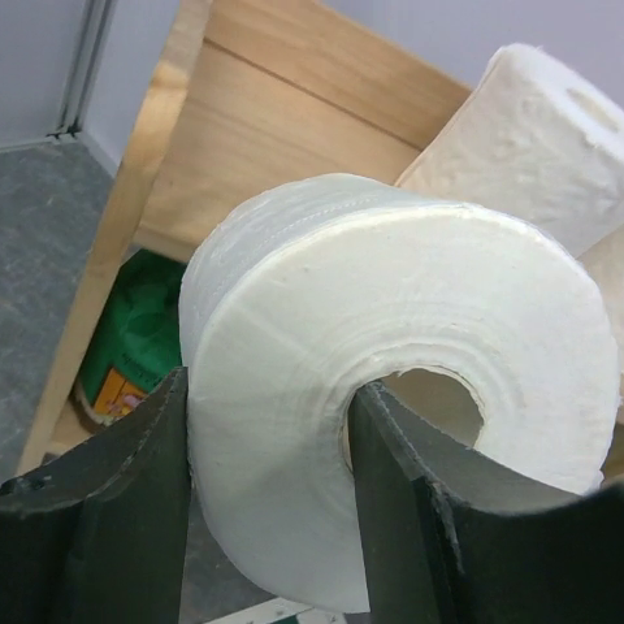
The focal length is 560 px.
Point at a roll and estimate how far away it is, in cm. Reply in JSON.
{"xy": [541, 155], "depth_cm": 27.4}
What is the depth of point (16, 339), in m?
0.648
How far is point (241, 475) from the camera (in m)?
0.133
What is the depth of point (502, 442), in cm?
13.8
